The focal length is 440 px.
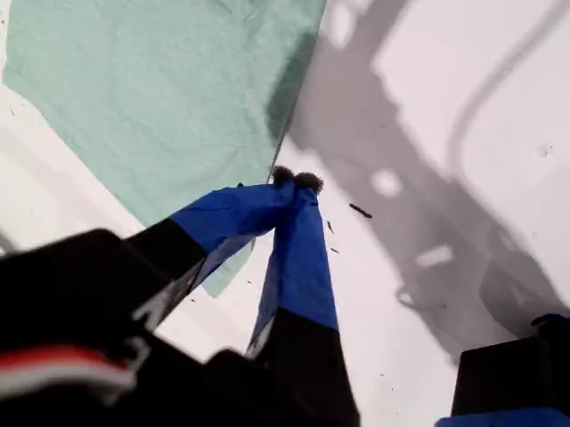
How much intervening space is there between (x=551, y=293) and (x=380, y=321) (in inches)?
3.91

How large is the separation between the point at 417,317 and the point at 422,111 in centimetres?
12.6

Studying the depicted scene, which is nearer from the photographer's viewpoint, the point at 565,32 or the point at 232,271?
the point at 565,32

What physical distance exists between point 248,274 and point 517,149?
0.196 m

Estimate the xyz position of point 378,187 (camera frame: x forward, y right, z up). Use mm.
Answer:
(253, 56, 15)

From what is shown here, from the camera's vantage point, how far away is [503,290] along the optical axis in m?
0.240

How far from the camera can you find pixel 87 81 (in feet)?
1.091

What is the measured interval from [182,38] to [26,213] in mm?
283

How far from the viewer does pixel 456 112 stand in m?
0.219

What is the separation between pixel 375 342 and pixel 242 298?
0.348 feet

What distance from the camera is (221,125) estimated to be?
0.949ft

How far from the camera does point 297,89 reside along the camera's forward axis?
10.00 inches

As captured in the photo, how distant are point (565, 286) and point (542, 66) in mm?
111

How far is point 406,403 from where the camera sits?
30.0cm

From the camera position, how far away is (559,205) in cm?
21.3

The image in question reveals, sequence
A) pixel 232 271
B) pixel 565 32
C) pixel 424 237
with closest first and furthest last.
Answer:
pixel 565 32 → pixel 424 237 → pixel 232 271

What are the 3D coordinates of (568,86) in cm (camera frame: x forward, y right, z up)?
(19.4, 12.6, 5.6)

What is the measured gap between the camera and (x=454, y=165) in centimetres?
22.9

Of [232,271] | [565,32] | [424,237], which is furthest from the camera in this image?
[232,271]

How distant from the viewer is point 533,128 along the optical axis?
0.206 metres

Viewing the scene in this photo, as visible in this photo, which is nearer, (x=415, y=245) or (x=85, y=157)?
(x=415, y=245)

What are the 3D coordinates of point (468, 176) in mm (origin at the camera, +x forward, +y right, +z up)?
(227, 96, 19)
